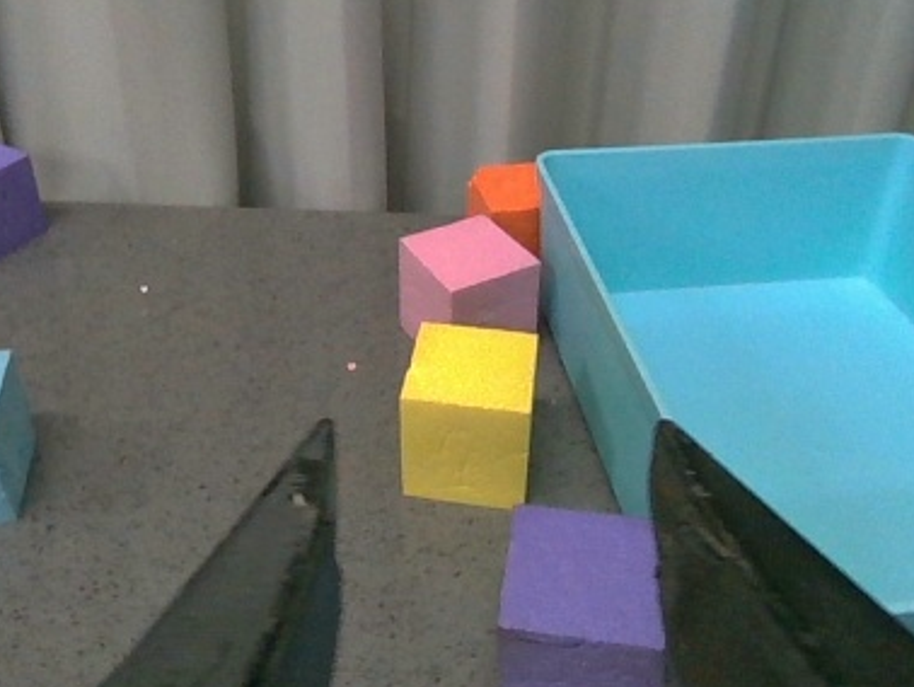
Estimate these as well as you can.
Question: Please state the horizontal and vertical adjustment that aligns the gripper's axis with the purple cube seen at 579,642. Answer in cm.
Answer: Right: 5.5 cm; down: 21.9 cm

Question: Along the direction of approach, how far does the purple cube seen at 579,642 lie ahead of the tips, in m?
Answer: 0.139 m

